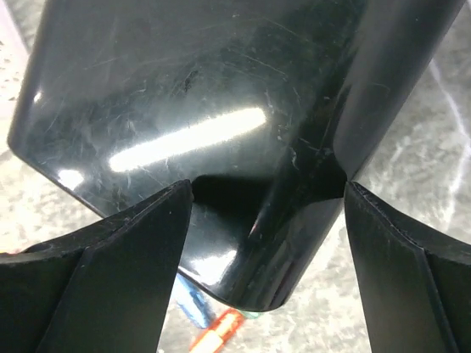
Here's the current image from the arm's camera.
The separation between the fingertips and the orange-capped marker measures 11.9 in.
